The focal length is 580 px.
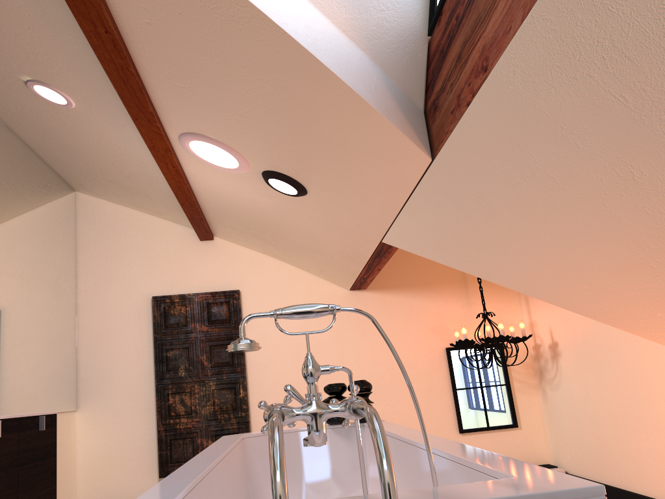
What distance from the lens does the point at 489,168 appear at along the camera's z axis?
1719 mm

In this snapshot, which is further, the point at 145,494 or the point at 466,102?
the point at 466,102

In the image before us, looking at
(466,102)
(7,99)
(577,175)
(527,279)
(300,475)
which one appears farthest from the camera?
(7,99)

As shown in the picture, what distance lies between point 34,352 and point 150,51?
2.24 metres

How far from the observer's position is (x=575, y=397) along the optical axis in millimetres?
3858

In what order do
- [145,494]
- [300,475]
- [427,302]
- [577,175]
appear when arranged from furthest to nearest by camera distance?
[427,302] → [300,475] → [577,175] → [145,494]

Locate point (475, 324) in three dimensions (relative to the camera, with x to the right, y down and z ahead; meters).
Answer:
(1.12, 0.41, 4.49)

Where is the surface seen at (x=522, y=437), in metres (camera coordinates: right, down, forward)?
(1.43, 1.24, 4.33)

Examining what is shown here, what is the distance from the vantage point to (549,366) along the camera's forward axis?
4182 mm

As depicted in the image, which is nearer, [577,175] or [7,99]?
[577,175]

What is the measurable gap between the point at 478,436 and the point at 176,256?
266 cm

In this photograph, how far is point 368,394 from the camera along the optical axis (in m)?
2.87

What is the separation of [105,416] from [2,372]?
1189 millimetres

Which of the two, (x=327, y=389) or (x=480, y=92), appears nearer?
(x=480, y=92)

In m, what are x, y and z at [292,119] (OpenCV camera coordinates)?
(-0.15, -0.56, 2.12)

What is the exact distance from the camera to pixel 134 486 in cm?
405

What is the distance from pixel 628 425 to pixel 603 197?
93.4 inches

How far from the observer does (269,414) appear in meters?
1.07

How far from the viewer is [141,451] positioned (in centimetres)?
410

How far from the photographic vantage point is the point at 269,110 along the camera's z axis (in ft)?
6.98

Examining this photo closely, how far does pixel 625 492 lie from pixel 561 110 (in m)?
2.87

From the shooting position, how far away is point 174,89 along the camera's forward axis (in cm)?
224

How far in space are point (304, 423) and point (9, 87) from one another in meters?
2.82
